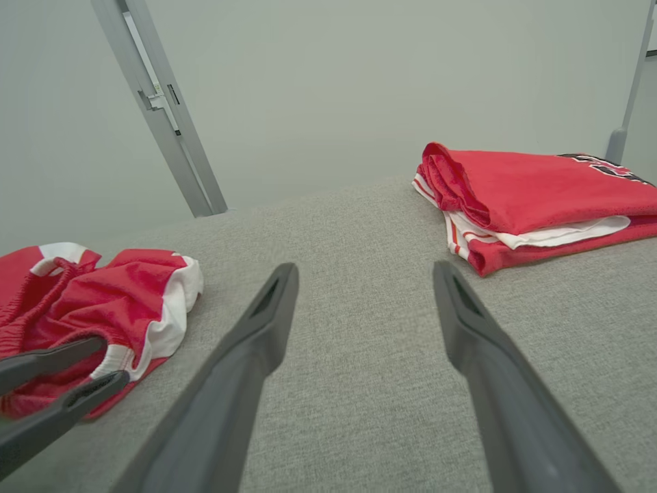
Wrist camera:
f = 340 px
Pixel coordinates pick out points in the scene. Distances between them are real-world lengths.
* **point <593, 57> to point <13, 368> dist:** 38.4 inches
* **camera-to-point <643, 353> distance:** 6.9 inches
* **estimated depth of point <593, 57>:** 25.5 inches
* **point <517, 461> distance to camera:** 2.2 inches
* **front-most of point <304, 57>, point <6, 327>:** point <6, 327>
